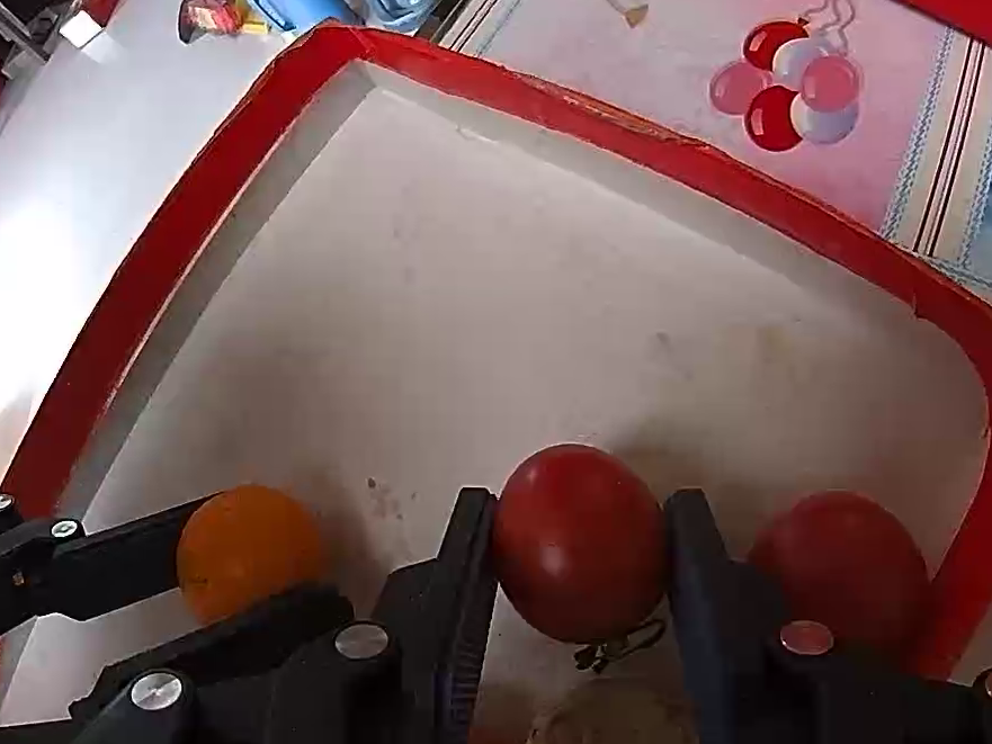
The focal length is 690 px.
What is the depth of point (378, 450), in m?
0.16
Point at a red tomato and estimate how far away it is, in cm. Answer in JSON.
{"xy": [579, 529], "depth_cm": 10.1}
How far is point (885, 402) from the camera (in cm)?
13.2
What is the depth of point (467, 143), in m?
0.18
